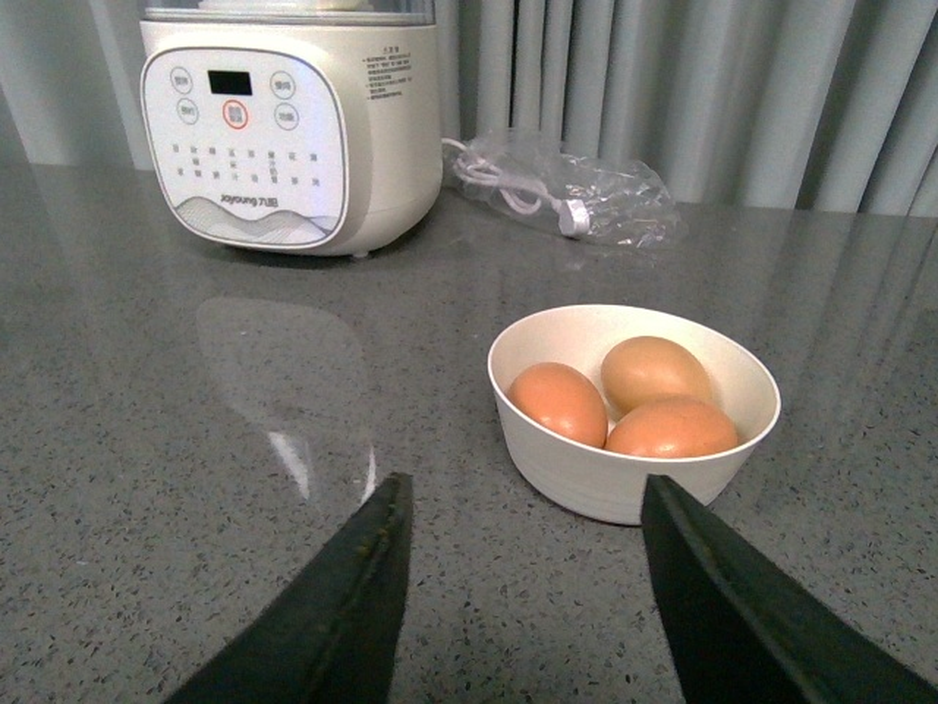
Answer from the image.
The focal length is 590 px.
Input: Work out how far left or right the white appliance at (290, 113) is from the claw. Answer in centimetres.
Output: 12 centimetres left
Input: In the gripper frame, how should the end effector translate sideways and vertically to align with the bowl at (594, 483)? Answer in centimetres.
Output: 4 centimetres right, 7 centimetres down
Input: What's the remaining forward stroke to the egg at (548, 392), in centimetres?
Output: About 12 centimetres
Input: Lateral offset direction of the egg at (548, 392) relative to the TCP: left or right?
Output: Right
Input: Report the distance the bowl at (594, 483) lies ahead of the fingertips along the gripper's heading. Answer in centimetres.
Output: About 8 centimetres
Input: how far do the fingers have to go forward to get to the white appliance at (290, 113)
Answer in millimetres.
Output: About 327 millimetres
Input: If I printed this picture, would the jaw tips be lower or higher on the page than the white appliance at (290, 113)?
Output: Lower
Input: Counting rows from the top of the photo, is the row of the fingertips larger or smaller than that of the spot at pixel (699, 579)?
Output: Smaller
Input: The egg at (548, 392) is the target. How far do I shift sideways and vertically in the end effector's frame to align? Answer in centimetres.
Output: 2 centimetres right, 6 centimetres down
